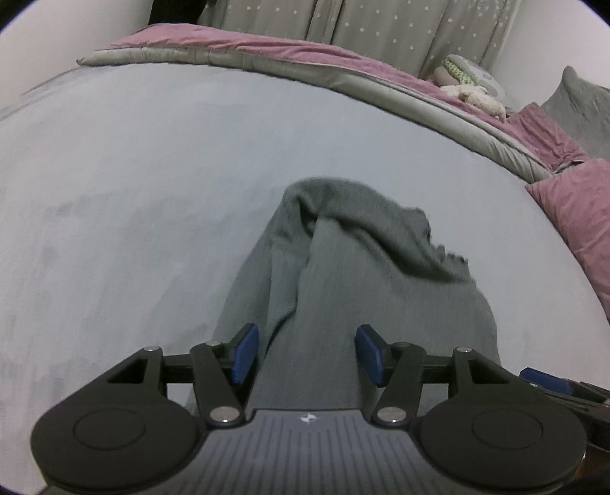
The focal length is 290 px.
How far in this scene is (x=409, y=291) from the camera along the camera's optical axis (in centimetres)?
23.5

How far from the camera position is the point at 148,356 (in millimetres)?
87

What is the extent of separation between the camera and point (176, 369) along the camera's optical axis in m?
0.089

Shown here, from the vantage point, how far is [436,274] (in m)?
0.255

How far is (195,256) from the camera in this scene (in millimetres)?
234

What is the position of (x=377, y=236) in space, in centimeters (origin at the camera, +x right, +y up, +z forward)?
(6.0, 2.3, 24.1)

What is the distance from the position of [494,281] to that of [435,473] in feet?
1.168

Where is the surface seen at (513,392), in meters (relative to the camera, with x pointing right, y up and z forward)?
(0.058, -0.037, 0.058)

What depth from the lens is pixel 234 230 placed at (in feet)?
0.873

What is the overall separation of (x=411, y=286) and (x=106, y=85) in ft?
2.757

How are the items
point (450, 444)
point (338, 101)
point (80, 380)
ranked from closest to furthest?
point (450, 444) → point (80, 380) → point (338, 101)

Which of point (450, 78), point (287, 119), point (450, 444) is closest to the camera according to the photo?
point (450, 444)

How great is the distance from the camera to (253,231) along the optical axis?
0.270 metres

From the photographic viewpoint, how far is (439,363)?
0.092 metres

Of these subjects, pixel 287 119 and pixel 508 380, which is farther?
pixel 287 119

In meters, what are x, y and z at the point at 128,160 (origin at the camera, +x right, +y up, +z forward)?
(-0.236, 0.136, 0.302)

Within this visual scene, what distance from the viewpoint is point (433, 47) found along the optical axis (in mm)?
1503

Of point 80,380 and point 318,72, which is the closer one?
point 80,380

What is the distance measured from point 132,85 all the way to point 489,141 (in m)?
1.015

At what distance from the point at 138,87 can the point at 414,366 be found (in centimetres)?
76.5

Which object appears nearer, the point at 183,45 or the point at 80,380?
the point at 80,380

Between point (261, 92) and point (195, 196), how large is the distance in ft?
1.433

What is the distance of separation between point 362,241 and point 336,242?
2.6cm
